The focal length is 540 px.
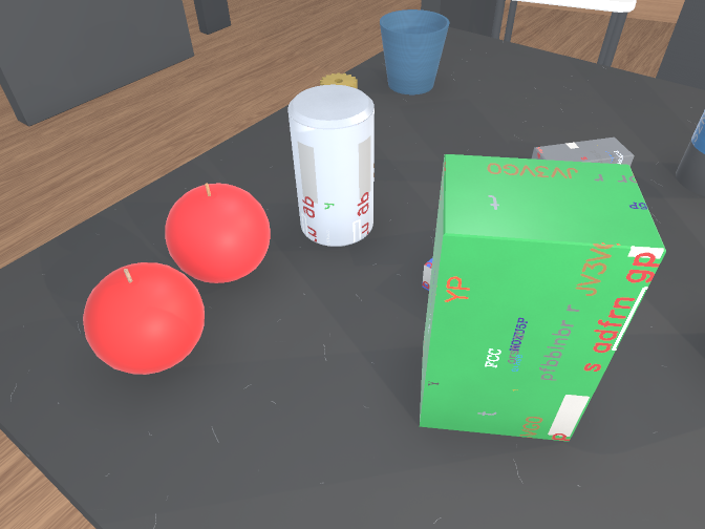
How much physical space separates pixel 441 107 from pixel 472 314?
44.8 cm

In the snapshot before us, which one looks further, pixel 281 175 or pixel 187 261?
pixel 281 175

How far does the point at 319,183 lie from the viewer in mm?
426

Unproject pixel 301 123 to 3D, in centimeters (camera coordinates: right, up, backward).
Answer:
(-3.7, 10.3, -39.7)

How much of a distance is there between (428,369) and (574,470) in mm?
114

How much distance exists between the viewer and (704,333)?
39.6 centimetres

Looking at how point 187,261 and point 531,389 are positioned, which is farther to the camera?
point 187,261

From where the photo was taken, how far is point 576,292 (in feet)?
0.813

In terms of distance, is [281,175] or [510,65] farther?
[510,65]

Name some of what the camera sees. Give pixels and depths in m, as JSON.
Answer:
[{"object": "box", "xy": [530, 291], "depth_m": 0.251}, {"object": "can", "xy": [334, 163], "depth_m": 0.411}]

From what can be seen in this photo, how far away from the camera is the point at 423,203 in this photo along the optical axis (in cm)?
51.8

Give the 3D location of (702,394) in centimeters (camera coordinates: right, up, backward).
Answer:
(23.6, -8.8, -35.9)

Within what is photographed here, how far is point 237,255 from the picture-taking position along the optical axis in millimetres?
404

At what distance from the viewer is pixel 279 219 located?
504mm

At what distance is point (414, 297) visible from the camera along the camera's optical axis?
0.429 m

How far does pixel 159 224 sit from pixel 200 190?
0.358ft

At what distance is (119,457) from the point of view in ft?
1.106

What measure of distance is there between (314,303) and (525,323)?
19.7 centimetres
